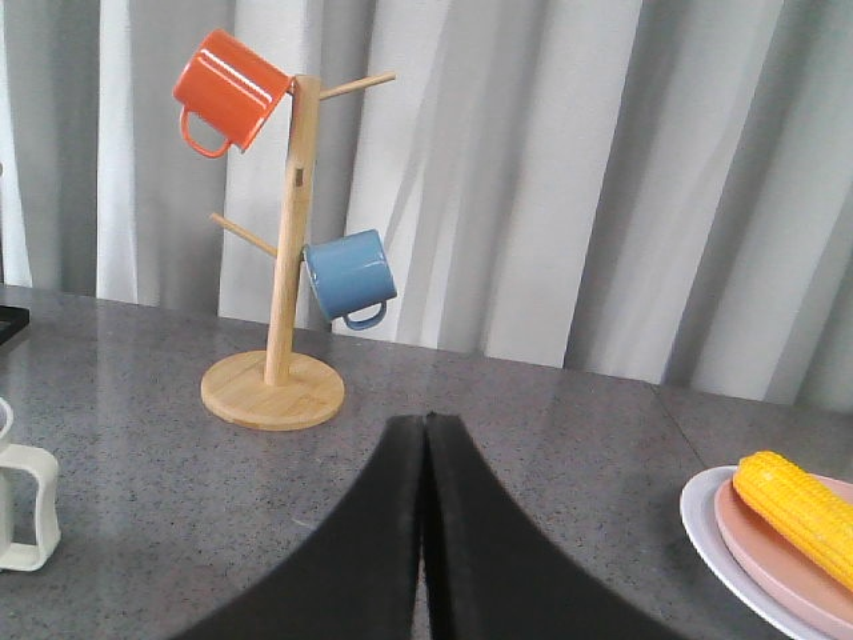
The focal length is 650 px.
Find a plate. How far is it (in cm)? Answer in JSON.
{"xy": [697, 494], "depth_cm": 52.6}
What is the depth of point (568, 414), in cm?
67.9
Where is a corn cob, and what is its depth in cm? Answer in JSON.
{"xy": [797, 506], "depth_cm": 47.9}
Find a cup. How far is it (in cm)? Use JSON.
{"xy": [227, 86], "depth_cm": 48.3}
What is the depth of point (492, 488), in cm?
8.8
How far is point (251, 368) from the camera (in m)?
0.631
